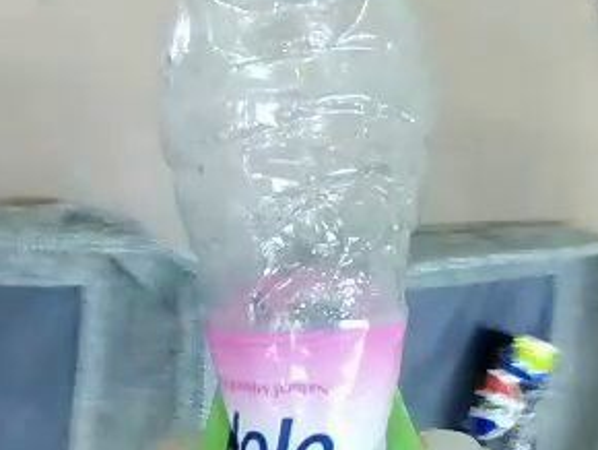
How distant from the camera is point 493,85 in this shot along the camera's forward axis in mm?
491

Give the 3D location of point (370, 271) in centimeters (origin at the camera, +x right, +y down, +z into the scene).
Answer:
(1.1, 0.7, 11.4)

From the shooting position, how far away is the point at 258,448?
11.4 centimetres

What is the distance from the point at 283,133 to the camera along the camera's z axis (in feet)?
0.374

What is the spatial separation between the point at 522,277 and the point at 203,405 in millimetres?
286

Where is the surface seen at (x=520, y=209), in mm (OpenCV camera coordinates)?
(159, -10, 520)

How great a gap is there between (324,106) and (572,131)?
1.567 ft

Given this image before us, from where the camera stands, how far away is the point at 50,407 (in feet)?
1.138

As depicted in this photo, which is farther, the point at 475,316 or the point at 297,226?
the point at 475,316

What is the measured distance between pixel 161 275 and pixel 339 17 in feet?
0.774

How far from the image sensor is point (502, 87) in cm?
49.5

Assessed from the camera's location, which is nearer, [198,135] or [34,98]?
[198,135]

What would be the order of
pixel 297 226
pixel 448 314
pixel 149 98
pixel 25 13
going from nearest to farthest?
pixel 297 226, pixel 25 13, pixel 149 98, pixel 448 314

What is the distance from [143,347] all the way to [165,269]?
0.054m

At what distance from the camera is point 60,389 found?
349 millimetres

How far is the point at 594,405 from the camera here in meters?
0.538

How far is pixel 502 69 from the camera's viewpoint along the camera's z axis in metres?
0.493

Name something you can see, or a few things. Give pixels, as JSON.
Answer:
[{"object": "small clear bottle", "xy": [297, 209]}]
